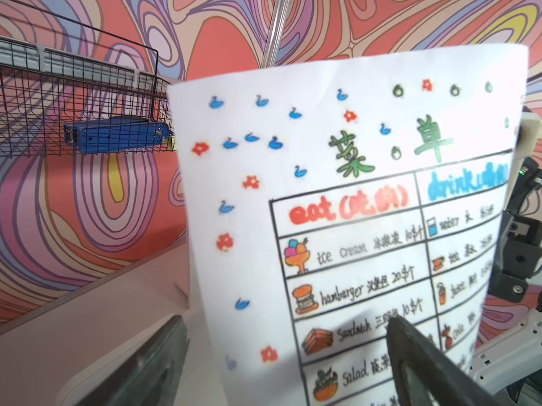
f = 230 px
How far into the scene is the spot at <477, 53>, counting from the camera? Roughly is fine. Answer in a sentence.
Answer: The spot at <477, 53> lies at roughly 10 centimetres from the camera.
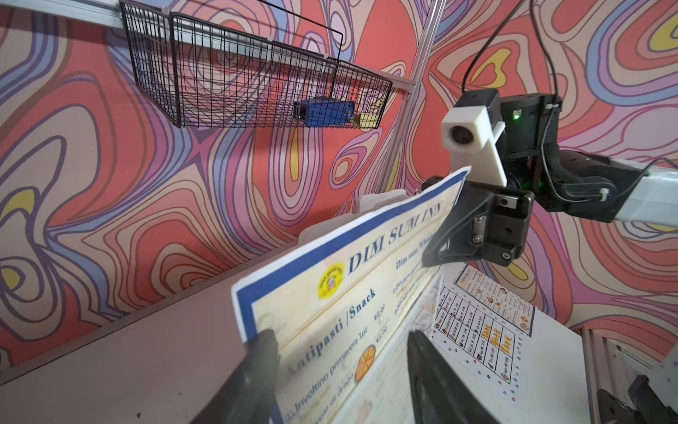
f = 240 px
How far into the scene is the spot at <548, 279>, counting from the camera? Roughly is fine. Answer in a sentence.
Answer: The spot at <548, 279> lies at roughly 70 centimetres from the camera.
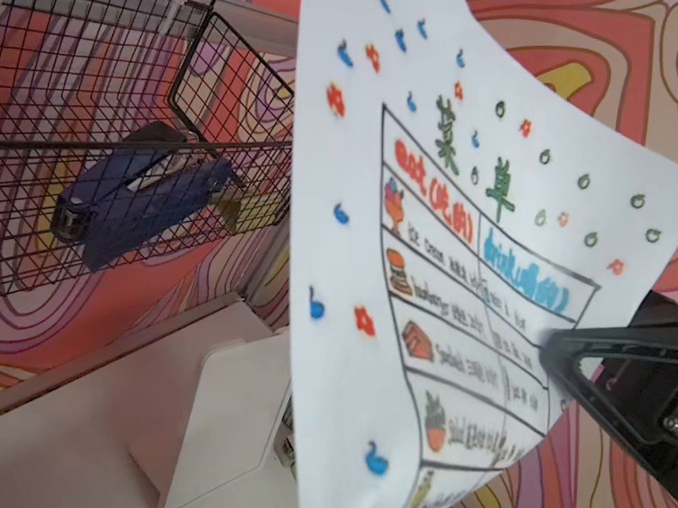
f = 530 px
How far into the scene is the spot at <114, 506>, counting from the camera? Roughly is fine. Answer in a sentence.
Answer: The spot at <114, 506> lies at roughly 56 centimetres from the camera.
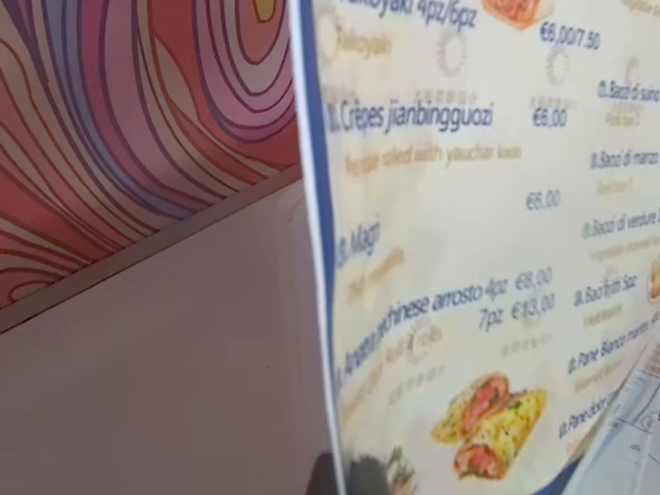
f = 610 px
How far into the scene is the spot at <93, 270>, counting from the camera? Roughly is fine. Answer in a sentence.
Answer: The spot at <93, 270> lies at roughly 59 centimetres from the camera.
